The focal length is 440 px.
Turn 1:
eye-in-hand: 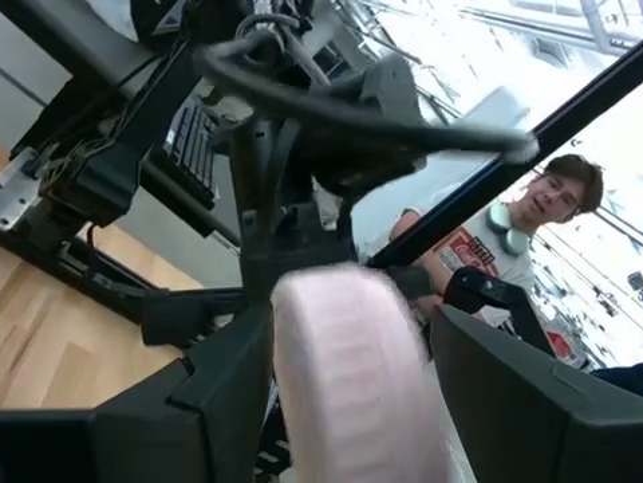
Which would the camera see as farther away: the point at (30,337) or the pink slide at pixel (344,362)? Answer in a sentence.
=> I'd go with the point at (30,337).
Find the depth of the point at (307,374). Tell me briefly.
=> Somewhere near 8.9 cm.
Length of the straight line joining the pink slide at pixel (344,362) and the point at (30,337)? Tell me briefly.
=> Roughly 50.5 cm in a straight line.
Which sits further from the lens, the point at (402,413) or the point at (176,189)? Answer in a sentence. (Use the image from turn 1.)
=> The point at (176,189) is the more distant one.
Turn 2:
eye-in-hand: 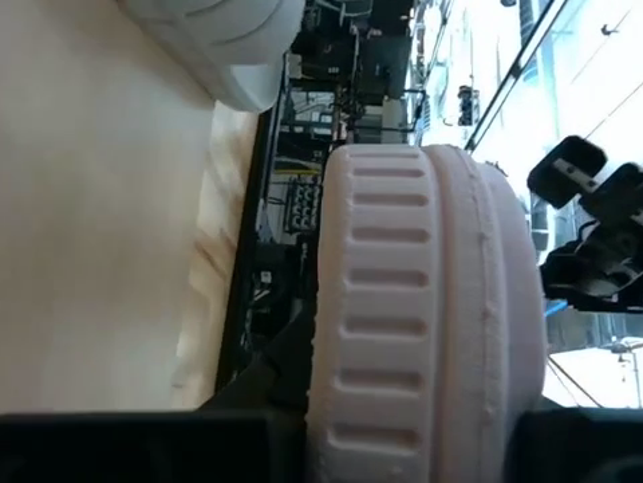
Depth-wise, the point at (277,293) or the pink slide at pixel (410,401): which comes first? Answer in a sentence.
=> The pink slide at pixel (410,401) is closest.
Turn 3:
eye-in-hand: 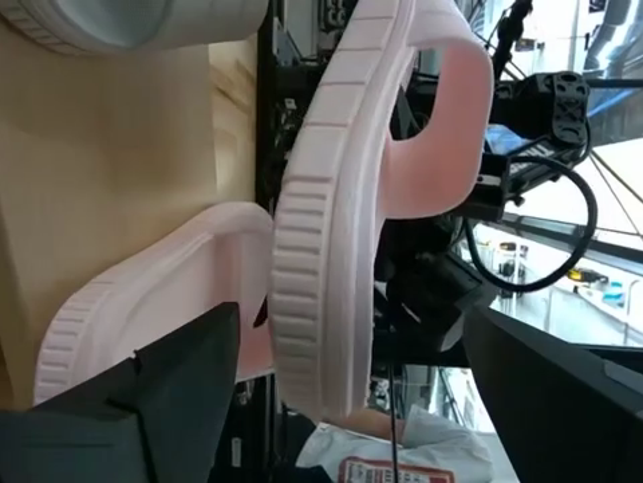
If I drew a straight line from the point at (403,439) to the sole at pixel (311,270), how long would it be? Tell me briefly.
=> 150.9 cm or so.
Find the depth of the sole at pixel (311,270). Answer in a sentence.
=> It's 11.2 cm away.
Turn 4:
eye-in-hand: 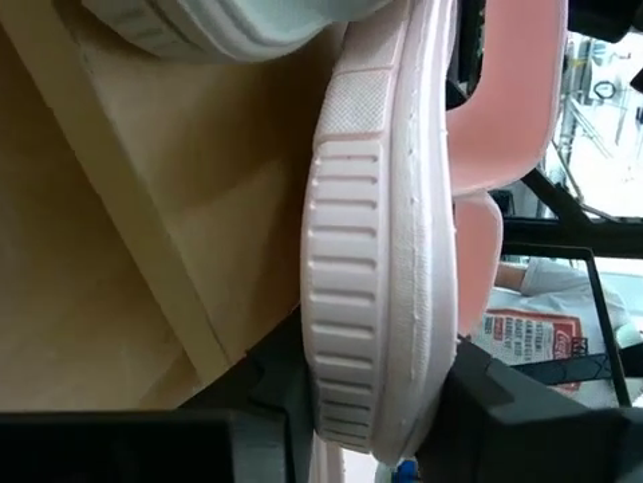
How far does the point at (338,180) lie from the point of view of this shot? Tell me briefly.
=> About 7.6 cm.
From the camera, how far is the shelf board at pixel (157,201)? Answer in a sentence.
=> The shelf board at pixel (157,201) sits about 8.1 cm away.
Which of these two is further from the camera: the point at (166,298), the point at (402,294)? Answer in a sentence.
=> It's the point at (166,298).
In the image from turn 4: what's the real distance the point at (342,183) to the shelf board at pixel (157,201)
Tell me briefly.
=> About 3.5 cm.
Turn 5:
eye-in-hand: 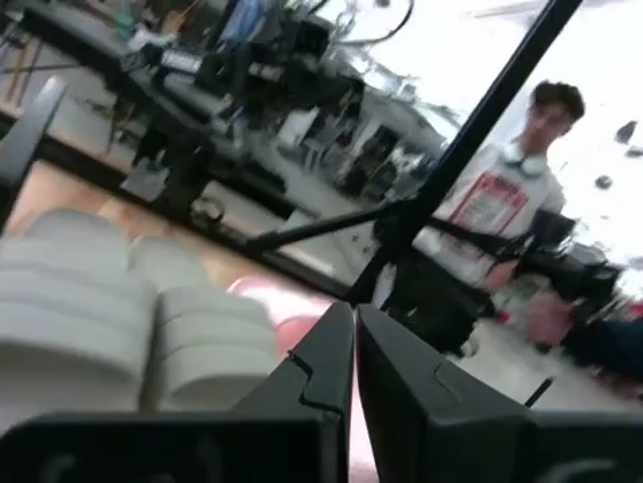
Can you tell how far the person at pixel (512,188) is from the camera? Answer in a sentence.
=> It's 150.1 cm away.
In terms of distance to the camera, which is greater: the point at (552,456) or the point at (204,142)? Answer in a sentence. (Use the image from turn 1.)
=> The point at (204,142) sits farther back.
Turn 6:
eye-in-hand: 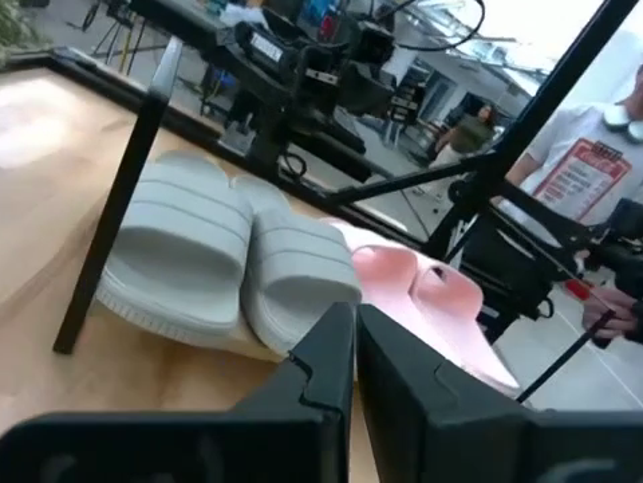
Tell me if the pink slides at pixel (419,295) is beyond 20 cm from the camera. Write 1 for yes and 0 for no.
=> 1
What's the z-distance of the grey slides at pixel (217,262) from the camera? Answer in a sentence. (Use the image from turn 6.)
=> It's roughly 26.3 cm from the lens.
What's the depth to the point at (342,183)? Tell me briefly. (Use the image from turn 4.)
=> Close to 7.6 cm.
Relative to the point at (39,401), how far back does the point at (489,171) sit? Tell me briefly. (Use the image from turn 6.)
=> About 57.1 cm.
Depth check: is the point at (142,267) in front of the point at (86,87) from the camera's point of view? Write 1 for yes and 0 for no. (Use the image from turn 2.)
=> 0
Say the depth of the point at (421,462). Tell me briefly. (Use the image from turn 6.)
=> Close to 6.0 cm.
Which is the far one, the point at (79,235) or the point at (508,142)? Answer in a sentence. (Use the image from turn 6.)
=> The point at (508,142) is the farther one.
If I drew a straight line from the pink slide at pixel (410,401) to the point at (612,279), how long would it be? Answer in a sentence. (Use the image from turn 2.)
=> I get 41.9 cm.
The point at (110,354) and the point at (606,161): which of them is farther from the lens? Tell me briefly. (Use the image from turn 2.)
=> The point at (606,161).
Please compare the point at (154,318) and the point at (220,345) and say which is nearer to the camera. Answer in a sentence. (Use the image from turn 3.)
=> Pretty sure it's the point at (220,345).
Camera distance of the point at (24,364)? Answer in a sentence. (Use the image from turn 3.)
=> The camera is 15.5 cm from the point at (24,364).
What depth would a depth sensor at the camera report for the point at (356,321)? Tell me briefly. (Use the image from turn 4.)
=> Depth: 7.2 cm.
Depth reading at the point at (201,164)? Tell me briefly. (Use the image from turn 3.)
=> Roughly 30.2 cm.
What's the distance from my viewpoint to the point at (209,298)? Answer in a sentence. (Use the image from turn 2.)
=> It's roughly 50.3 cm from the lens.
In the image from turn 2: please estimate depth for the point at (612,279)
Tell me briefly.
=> Around 39.2 cm.
